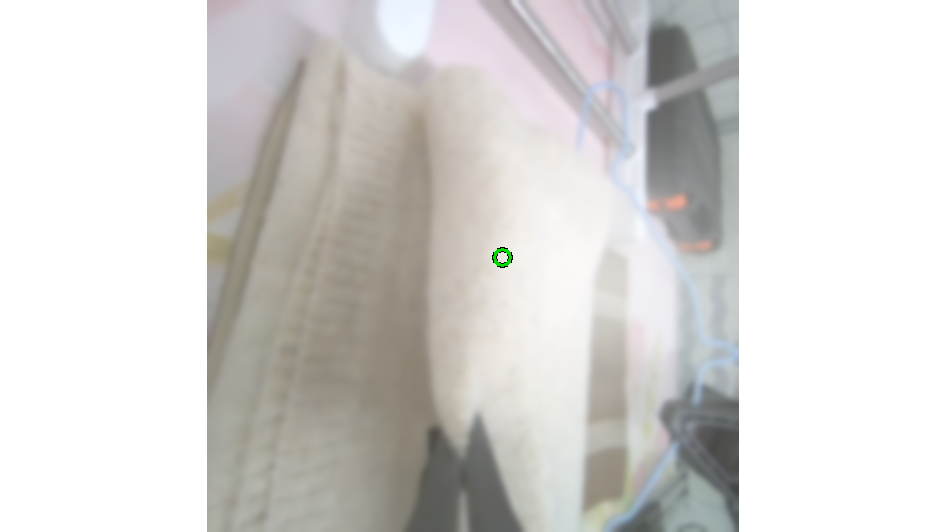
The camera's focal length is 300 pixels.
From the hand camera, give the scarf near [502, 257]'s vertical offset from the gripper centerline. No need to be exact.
Up by 43 mm.
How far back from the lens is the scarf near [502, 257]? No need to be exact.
101 mm.
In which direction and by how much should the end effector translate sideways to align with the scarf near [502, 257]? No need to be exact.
Right by 13 mm.
